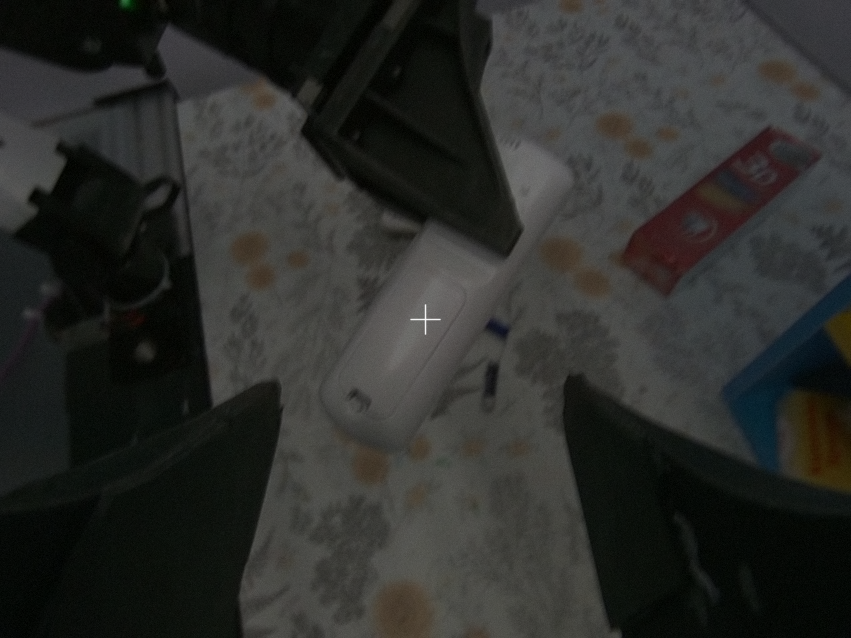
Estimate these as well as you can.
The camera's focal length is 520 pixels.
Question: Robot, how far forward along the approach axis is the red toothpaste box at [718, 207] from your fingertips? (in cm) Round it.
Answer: 29 cm

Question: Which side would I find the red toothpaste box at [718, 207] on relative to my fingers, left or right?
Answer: right

